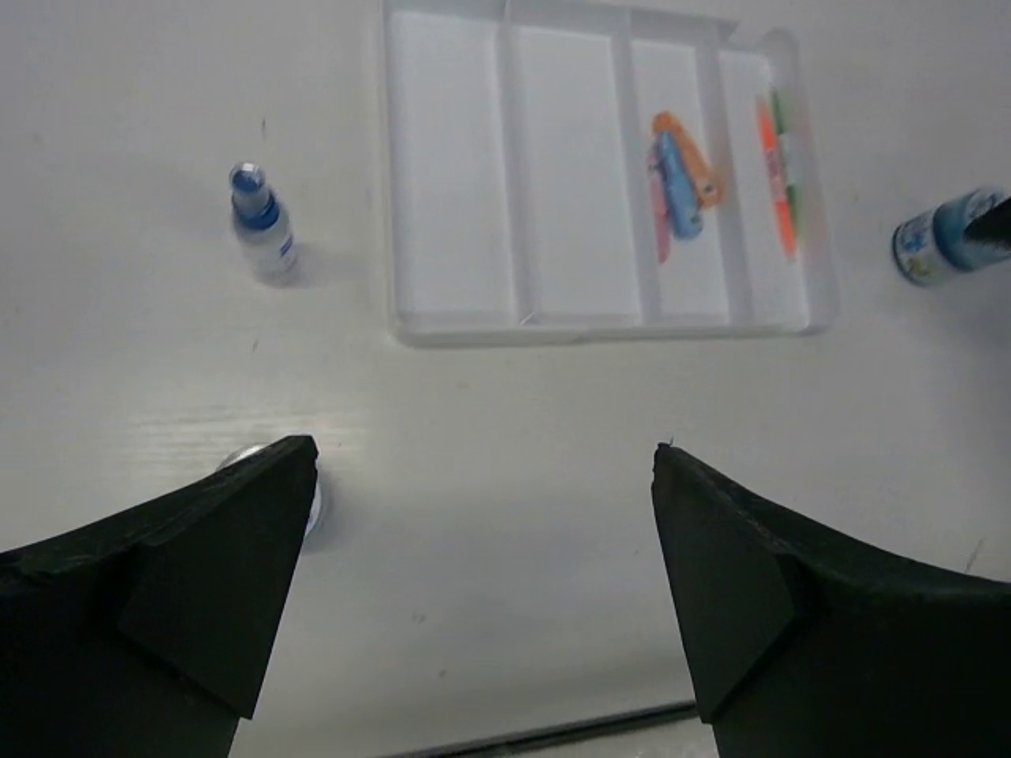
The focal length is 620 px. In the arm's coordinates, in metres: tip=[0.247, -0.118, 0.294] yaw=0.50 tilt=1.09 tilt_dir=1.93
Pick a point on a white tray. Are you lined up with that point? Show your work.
White tray: at (525, 101)
Going straight down, the gripper lands at: (387, 485)
Offset right in the image ≈ 0.093 m
Offset up in the image ≈ 0.300 m
Image right, in the arm's axes = (cos(yaw), sin(yaw)) = (cos(0.50), sin(0.50)) = (0.878, 0.479)
Image up, in the arm's axes = (-sin(yaw), cos(yaw)) = (-0.479, 0.878)
Move = offset right * image right + offset up * image up = 0.093 * (0.878, 0.479) + 0.300 * (-0.479, 0.878) = (-0.062, 0.308) m
Target = tip + move = (0.247, -0.118) + (-0.062, 0.308) = (0.185, 0.190) m
Length of the move = sqrt((-0.062)^2 + 0.308^2) = 0.314 m
Lined up (within 0.02 m)? 0.314 >= 0.02, so no
